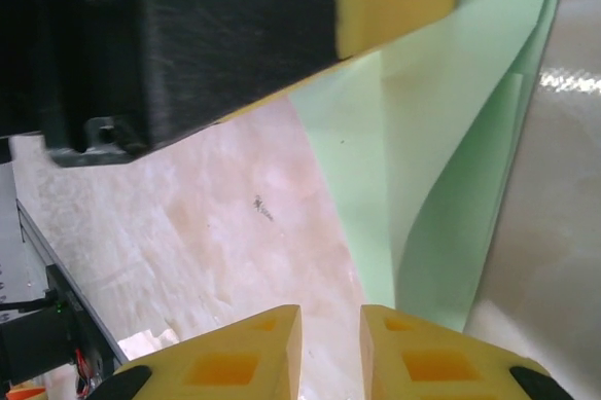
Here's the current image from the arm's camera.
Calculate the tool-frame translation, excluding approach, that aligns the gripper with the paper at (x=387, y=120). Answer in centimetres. right 1.5 centimetres, up 3.7 centimetres
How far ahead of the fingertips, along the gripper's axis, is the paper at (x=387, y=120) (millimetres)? 36 millimetres
